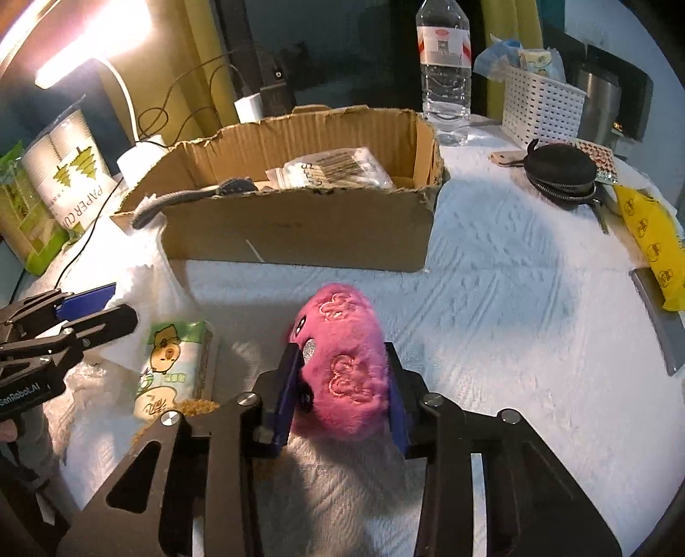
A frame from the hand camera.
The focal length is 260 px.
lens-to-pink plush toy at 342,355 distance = 98 mm.
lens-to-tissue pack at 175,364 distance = 115 mm.
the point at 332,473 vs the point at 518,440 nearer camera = The point at 518,440.
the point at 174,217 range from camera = 148 mm.
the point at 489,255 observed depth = 162 mm.
